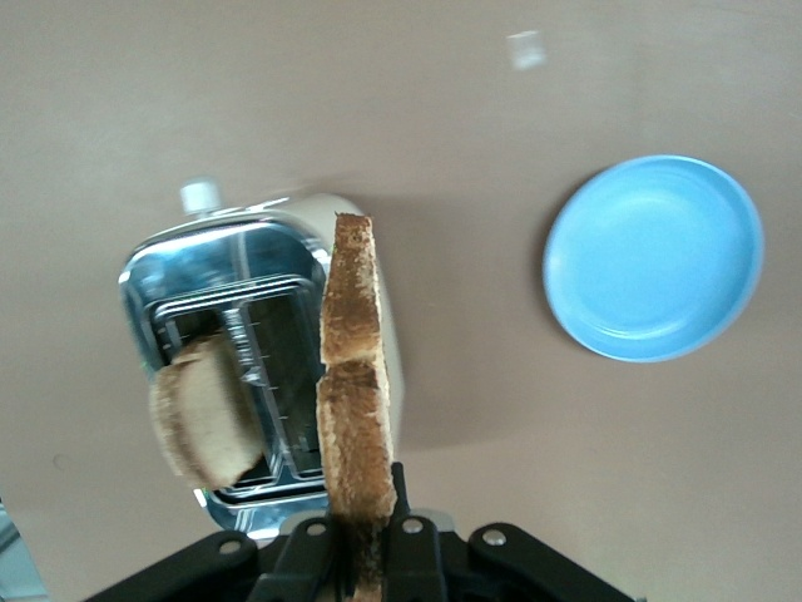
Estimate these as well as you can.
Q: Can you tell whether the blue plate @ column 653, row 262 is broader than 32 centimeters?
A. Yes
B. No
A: B.
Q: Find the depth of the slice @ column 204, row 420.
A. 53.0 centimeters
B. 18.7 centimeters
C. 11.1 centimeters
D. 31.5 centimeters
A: D.
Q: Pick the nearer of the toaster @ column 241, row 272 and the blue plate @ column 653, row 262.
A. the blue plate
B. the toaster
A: B.
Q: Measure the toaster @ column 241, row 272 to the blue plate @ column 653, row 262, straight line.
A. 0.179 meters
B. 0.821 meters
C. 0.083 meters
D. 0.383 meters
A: D.
